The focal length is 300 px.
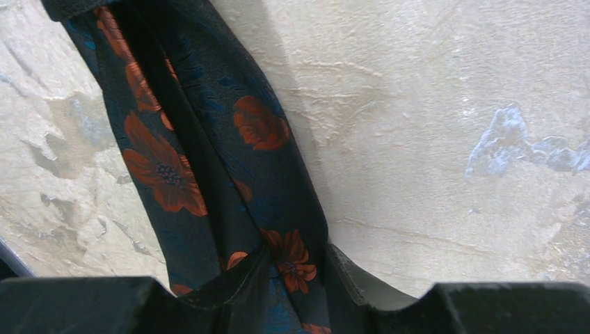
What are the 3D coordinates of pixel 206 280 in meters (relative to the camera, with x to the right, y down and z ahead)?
(-0.046, 0.054, 0.148)

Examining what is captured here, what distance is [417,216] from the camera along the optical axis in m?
0.140

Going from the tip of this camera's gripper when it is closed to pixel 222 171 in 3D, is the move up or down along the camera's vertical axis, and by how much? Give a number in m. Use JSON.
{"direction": "up", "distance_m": 0.036}

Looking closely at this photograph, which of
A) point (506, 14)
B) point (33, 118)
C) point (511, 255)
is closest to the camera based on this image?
point (506, 14)

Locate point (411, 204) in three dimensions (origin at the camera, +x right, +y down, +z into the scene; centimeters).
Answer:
(5.0, 1.5, 13.6)

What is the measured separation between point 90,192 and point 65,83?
5.1cm

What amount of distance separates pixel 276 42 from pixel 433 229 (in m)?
0.108

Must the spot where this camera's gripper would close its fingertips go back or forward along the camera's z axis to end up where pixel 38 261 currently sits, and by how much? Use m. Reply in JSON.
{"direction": "forward", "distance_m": 0.020}

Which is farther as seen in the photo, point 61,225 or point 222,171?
point 61,225

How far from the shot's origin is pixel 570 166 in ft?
0.406

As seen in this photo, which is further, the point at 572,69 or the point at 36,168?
the point at 36,168

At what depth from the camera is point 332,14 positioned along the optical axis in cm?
10.0

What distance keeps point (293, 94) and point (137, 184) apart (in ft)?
0.254

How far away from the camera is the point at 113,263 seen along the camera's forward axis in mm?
164

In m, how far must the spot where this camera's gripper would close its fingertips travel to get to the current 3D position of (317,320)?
0.039

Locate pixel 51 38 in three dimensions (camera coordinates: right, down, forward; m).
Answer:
(-0.090, -0.048, 0.108)

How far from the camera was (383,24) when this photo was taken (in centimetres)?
10.1

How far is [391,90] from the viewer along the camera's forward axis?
0.112m

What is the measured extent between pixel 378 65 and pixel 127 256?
0.513ft

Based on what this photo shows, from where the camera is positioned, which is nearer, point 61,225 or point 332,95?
point 332,95

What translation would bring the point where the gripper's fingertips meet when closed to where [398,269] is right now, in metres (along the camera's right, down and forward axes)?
(0.053, 0.015, 0.011)

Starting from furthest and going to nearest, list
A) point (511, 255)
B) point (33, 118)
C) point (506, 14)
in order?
point (511, 255), point (33, 118), point (506, 14)

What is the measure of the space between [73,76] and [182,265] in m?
0.093

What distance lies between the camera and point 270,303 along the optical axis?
14.7 centimetres

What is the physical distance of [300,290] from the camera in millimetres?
142

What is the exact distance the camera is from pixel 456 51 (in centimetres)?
10.4

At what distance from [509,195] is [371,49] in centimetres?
9.0
